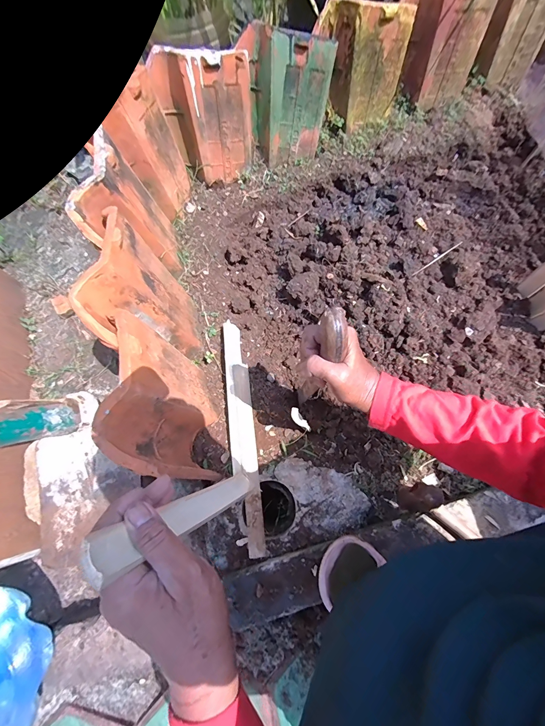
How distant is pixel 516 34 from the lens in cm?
72.5

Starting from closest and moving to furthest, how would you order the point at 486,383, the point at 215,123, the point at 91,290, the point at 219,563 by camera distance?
the point at 91,290 → the point at 219,563 → the point at 486,383 → the point at 215,123

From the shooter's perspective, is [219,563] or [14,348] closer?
[219,563]

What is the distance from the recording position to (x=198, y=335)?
0.645 metres

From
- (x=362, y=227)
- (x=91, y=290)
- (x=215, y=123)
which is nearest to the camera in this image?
(x=91, y=290)

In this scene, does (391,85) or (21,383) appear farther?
(391,85)

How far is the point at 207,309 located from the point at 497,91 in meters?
0.947

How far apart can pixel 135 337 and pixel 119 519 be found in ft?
0.840

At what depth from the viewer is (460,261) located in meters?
0.597

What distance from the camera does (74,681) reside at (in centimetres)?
45.2

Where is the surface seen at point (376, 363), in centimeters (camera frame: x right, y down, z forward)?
(19.8, 0.3, 56.7)

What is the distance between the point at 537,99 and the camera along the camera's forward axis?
0.835 m

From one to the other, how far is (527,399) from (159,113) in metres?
0.936

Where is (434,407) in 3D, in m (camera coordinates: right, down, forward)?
(0.180, 0.051, 0.325)

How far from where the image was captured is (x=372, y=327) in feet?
1.888

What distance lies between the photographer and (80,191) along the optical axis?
1.590ft

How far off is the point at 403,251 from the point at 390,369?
0.274 metres

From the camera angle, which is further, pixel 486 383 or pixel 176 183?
pixel 176 183

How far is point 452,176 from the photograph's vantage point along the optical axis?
0.740 metres

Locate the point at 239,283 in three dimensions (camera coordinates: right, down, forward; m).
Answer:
(-0.075, -0.178, 0.710)

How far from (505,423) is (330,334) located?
0.203 metres

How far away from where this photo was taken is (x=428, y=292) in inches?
23.97
